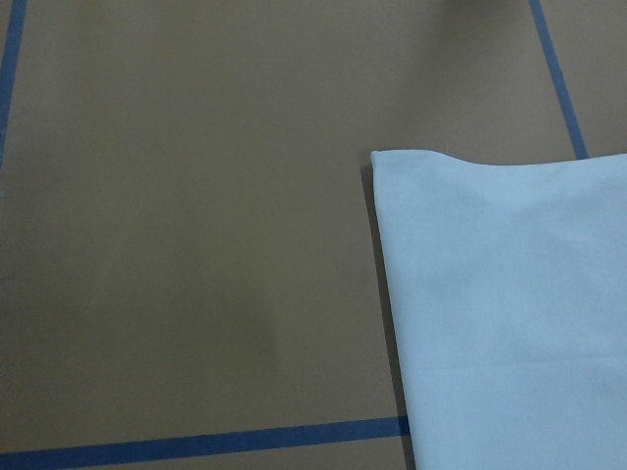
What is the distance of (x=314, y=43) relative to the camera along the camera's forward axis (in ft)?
1.105

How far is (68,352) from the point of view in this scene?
249mm

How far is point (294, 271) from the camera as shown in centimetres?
27.8

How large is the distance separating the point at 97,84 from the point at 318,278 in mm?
198

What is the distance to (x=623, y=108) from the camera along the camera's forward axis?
0.348m

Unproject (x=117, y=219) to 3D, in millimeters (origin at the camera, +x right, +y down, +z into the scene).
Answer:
(-119, -11, 276)

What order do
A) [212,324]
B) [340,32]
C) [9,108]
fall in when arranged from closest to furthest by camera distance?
[212,324]
[9,108]
[340,32]

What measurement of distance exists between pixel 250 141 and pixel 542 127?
0.213 metres

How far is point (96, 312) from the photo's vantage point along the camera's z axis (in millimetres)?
257

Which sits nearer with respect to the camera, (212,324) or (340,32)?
(212,324)

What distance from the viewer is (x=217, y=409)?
0.247 meters

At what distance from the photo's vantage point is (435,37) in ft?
1.154

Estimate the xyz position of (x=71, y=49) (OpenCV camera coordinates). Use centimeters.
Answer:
(-16.7, -13.0, 31.3)

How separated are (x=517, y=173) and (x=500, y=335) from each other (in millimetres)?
116

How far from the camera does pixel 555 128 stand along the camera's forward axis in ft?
1.102

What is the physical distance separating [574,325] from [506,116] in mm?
155

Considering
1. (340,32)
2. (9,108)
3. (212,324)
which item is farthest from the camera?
(340,32)

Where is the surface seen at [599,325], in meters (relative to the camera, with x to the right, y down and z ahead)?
(0.179, 0.055, 0.285)

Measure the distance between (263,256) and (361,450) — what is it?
123 mm

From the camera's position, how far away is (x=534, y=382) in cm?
26.7

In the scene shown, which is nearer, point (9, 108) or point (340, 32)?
point (9, 108)

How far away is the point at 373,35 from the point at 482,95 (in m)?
0.093

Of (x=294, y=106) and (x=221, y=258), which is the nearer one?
(x=221, y=258)
